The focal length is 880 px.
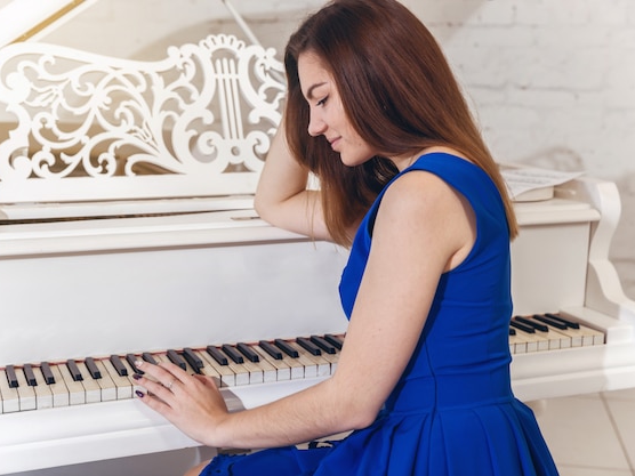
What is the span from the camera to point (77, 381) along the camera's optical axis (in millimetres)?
1679

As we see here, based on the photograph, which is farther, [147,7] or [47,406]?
[147,7]

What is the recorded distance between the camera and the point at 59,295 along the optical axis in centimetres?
178

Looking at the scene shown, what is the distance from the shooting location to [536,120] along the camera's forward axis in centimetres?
377

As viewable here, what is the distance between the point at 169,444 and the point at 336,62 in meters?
0.82

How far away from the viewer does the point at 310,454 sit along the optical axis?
1534mm

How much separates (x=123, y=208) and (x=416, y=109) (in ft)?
3.03

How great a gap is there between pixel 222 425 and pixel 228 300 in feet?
1.56

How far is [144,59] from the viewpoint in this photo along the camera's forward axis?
11.4ft

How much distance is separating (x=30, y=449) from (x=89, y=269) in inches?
14.9

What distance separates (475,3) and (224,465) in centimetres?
269

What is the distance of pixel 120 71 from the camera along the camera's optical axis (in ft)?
6.66

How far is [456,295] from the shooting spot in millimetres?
1361

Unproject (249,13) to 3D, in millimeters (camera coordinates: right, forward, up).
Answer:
(-273, 3523, 904)

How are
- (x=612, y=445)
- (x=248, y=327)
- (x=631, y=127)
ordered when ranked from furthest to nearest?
(x=631, y=127) > (x=612, y=445) > (x=248, y=327)

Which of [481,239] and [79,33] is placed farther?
[79,33]

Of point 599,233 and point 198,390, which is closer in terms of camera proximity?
point 198,390

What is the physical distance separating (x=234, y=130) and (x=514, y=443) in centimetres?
107

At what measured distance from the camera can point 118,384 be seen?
1.67m

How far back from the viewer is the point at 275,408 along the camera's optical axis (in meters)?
1.41

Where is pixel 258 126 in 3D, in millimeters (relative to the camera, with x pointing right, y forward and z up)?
(-248, 3703, 472)

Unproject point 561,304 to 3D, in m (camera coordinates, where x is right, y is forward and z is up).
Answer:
(0.62, 2.24, -0.17)

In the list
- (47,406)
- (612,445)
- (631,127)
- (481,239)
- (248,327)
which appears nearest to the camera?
(481,239)
